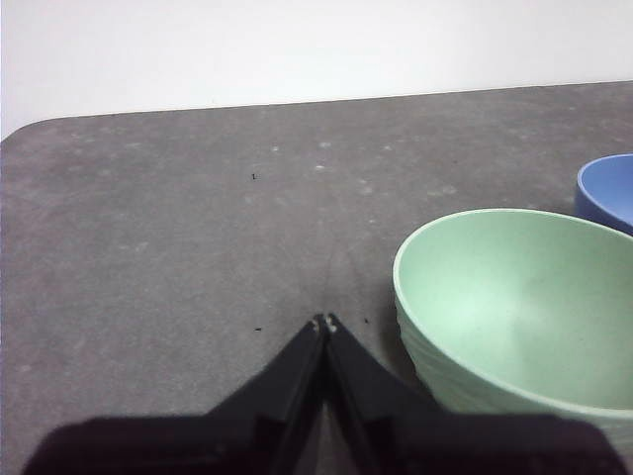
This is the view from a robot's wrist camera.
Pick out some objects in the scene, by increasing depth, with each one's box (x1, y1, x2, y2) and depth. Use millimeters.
light green bowl: [394, 209, 633, 467]; 294 mm
blue bowl: [575, 153, 633, 236]; 357 mm

